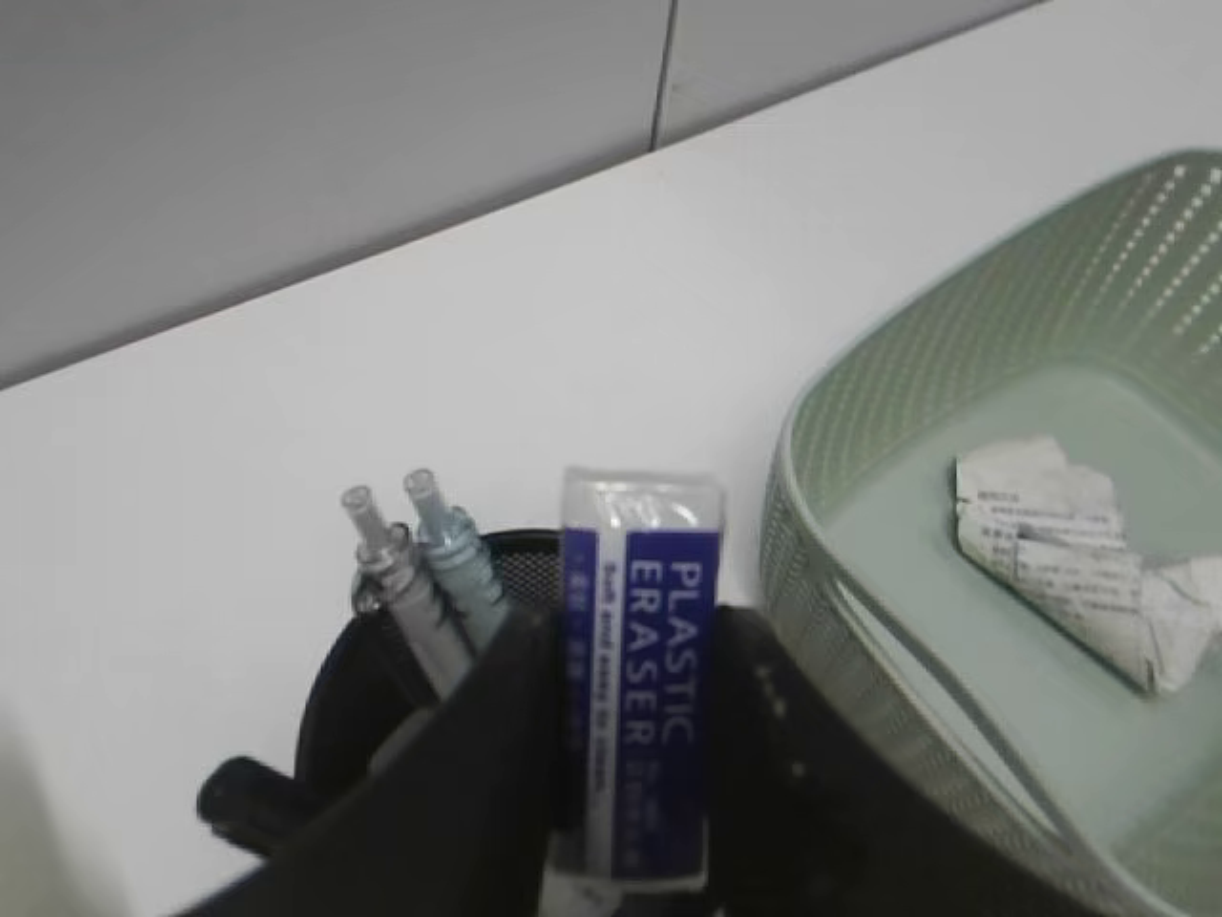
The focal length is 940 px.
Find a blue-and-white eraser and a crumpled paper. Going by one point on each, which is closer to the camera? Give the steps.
Blue-and-white eraser: at (642, 547), depth ≈ 10.2 cm
Crumpled paper: at (1079, 575), depth ≈ 27.5 cm
Comparison: 10.2 < 27.5
Closer: blue-and-white eraser
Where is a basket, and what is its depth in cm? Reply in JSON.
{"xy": [898, 409], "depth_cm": 29.2}
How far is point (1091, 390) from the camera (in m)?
0.34
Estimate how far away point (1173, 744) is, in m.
0.27
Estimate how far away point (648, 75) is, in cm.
38.0
